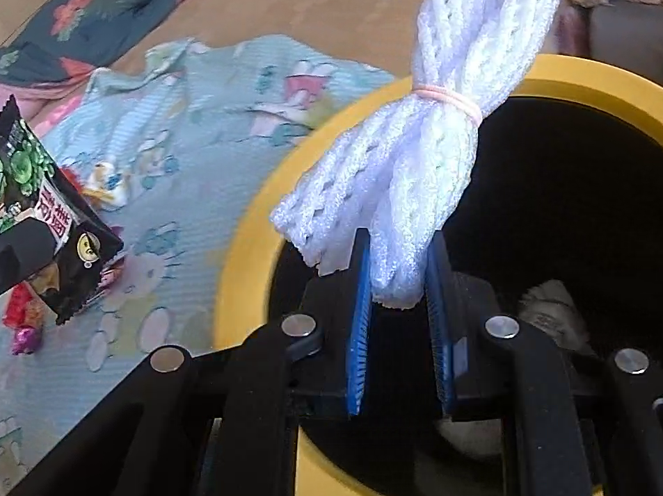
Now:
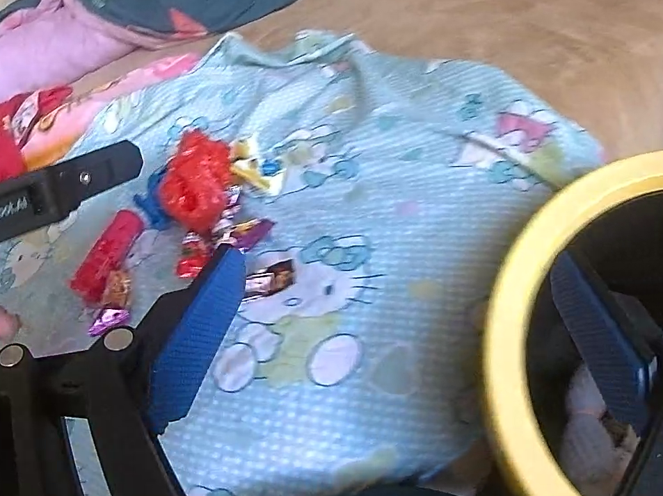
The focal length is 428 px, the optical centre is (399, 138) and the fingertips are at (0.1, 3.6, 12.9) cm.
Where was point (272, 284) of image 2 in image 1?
[114, 278]
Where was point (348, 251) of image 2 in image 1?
[164, 237]
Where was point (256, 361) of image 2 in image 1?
[107, 343]
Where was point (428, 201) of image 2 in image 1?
[223, 177]
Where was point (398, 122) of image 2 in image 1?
[205, 113]
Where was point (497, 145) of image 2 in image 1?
[277, 110]
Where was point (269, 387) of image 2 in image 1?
[115, 362]
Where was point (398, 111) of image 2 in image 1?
[208, 102]
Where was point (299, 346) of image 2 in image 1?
[131, 324]
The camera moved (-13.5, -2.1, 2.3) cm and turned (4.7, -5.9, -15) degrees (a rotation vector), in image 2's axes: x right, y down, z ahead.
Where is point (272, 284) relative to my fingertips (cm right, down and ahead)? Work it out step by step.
Match in image 1: (114, 278)
Lens distortion: too large to triangulate
Depth ≈ 25.7 cm
Right of the camera ≈ -8.2 cm
Down from the camera ≈ 9.5 cm
From the fingertips = (right, down, depth) − fingertips = (-8.2, 9.5, 25.7) − (0.1, 3.6, 12.9) = (-8.3, 5.9, 12.8) cm
Would closing now pinch that exact spot? no
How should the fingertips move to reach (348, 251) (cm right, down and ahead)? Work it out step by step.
Match in image 1: (164, 237)
Lens distortion: too large to triangulate
Depth ≈ 27.9 cm
Right of the camera ≈ -3.4 cm
Down from the camera ≈ 7.6 cm
From the fingertips = (right, down, depth) − fingertips = (-3.4, 7.6, 27.9) − (0.1, 3.6, 12.9) = (-3.5, 4.0, 15.0) cm
Would closing now pinch that exact spot? no
